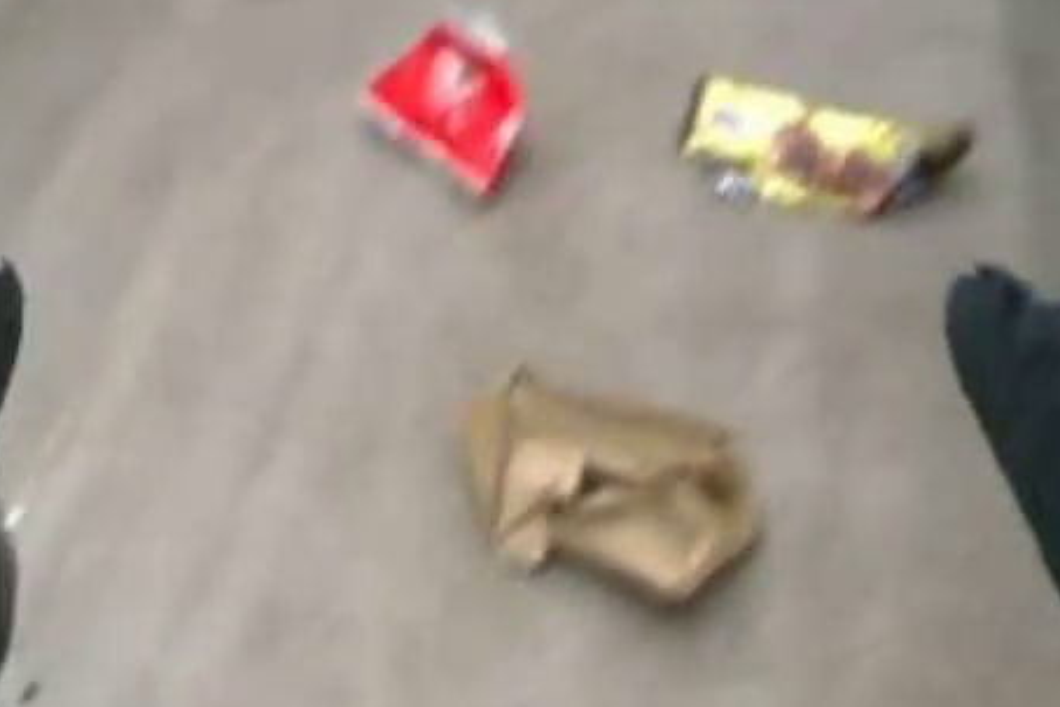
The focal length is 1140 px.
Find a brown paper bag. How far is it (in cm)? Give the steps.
Location: (633, 491)
Endpoints: (468, 452), (757, 536)
Size in pixels = √((757 - 468)² + (536 - 452)²) = 301 px
Physical size ≈ 17.2 cm
Depth = focal length × physical size / size in pixels = 1140 × 17.2 / 301 = 65.1 cm
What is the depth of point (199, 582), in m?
0.698
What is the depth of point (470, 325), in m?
0.804
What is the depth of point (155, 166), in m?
1.002
